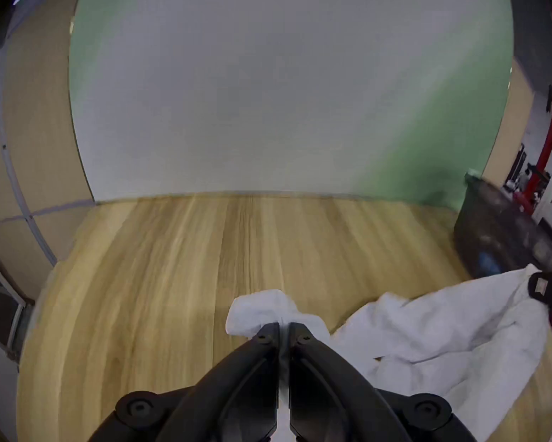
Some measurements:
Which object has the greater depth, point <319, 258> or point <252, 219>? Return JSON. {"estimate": "point <252, 219>"}
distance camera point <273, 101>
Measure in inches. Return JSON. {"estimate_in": 12.8}
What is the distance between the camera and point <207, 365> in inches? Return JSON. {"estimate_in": 6.8}
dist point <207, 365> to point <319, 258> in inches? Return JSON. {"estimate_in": 8.6}
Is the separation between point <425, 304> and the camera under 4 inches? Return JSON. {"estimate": false}
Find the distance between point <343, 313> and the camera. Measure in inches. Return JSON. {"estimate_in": 9.2}
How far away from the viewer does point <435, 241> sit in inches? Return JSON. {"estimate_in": 14.3}
